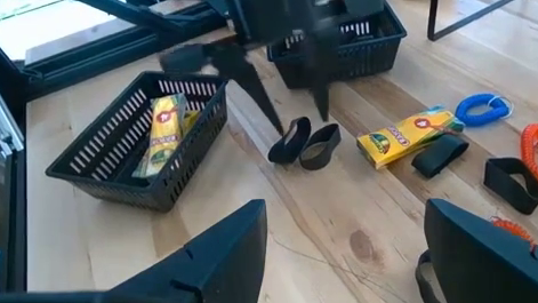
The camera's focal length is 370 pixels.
The end effector reaches the small black basket near x=368, y=53 with its fingertips after moving 2 inches to the right, 0 inches up and 13 inches forward.
Measured sideways from the fingers, the position of the yellow packet near x=385, y=144 is 2 inches to the right.
In the gripper's forward direction, the gap from the tips to the yellow packet near x=385, y=144 measures 9 inches.
The horizontal offset in the image from the tool tip to the orange coil near x=535, y=136 is 7 inches to the right.
